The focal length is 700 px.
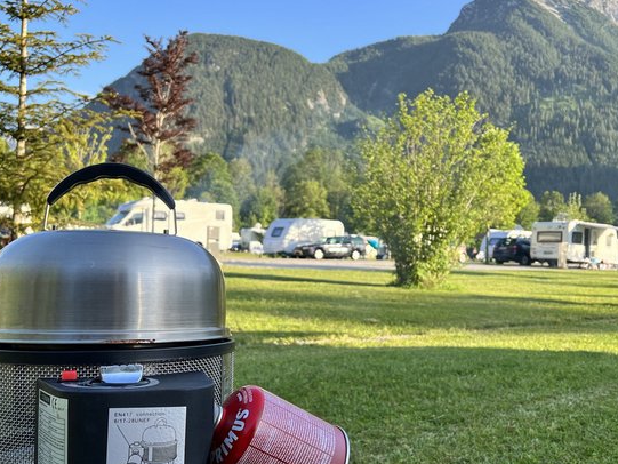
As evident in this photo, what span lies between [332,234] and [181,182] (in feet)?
65.1

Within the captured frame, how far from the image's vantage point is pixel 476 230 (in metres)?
19.3

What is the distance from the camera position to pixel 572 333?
9837mm

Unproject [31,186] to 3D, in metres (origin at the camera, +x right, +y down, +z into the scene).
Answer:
(-3.77, -0.61, 9.54)

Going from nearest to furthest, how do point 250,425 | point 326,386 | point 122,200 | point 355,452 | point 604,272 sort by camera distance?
point 250,425, point 355,452, point 326,386, point 122,200, point 604,272

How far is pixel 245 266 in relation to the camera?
87.2 ft

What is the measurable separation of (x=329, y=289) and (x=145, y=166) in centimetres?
1433

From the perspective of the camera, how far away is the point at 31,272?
1360 mm

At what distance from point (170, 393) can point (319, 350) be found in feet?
22.6

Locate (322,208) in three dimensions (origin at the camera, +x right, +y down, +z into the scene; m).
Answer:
(1.40, -2.37, 71.84)

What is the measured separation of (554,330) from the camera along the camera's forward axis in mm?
10274

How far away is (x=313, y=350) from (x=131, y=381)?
22.7 feet

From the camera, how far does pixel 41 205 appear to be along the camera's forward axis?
9822mm

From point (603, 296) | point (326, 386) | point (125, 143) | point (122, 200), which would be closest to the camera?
point (326, 386)

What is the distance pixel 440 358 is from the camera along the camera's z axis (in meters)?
6.91

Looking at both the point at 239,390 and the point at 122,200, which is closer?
the point at 239,390

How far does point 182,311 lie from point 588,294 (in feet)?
61.6

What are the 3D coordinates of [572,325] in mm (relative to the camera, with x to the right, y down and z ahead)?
(4284, 1514, 11262)

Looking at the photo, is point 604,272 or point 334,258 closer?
point 604,272

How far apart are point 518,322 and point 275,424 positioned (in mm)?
11022

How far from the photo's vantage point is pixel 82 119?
1022 cm

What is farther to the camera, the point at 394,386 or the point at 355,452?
the point at 394,386

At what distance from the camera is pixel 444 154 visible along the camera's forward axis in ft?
61.3
